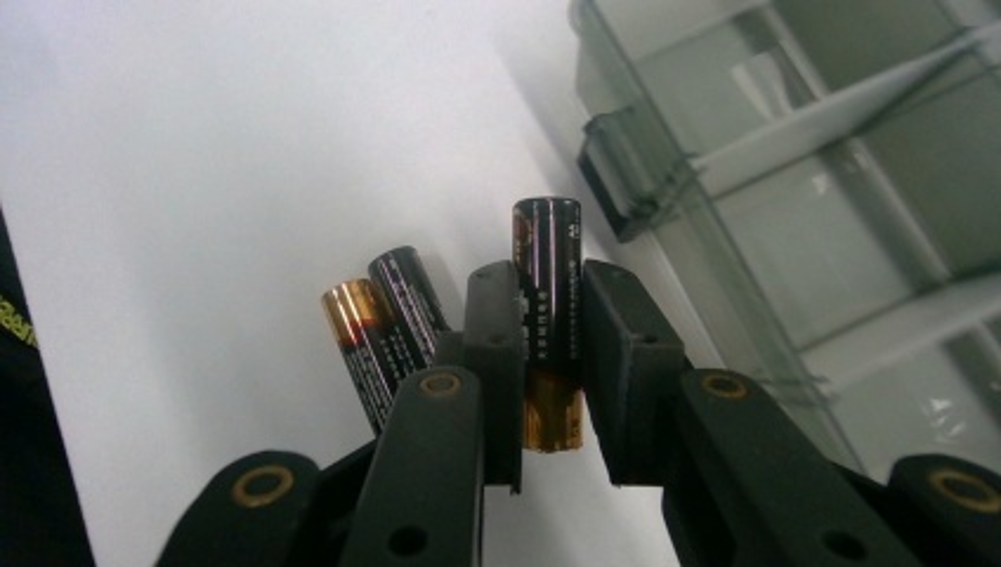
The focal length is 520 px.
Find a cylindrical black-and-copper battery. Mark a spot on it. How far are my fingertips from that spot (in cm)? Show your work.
Where the fingertips would meet: at (540, 313), depth ≈ 11.2 cm
Cylindrical black-and-copper battery: at (546, 218), depth ≈ 10.0 cm
Ahead = object depth - fingertip depth = 10.0 - 11.2 = -1.2 cm
Right of the fingertips ≈ 0.0 cm
Down from the fingertips ≈ -1.9 cm
Straight-line distance = √(ahead² + right² + down²) = √((-1.2)² + 0.0² + (-1.9)²) = 2.2 cm
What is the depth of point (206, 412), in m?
0.142
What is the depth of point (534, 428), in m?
0.094
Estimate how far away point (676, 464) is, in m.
0.071
